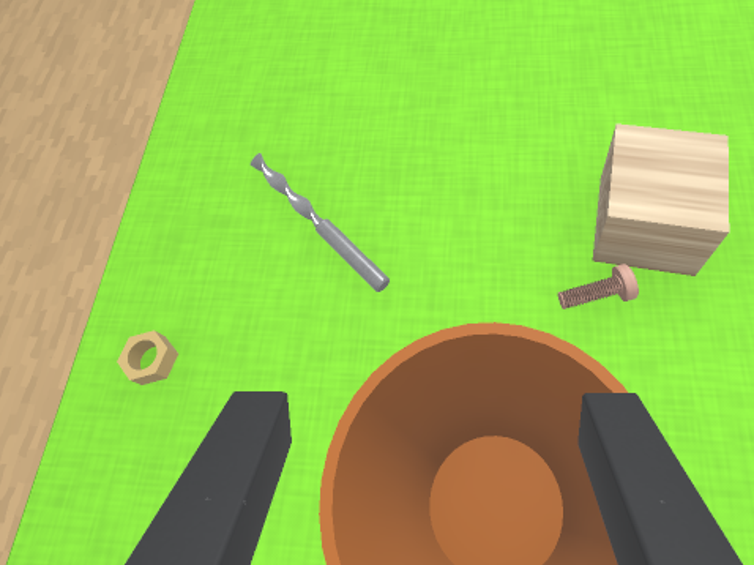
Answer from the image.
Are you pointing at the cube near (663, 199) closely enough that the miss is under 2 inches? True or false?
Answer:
False.
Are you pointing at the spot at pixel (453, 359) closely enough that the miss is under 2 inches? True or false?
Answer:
True.
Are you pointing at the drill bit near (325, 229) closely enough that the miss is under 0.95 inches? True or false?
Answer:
False.
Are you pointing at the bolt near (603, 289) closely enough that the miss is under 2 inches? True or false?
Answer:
False.
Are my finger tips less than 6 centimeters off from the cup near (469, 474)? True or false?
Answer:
False.
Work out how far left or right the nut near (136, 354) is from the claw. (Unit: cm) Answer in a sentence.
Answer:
Compared with the fingertips, the nut near (136, 354) sits off to the side by 13.1 centimeters to the left.
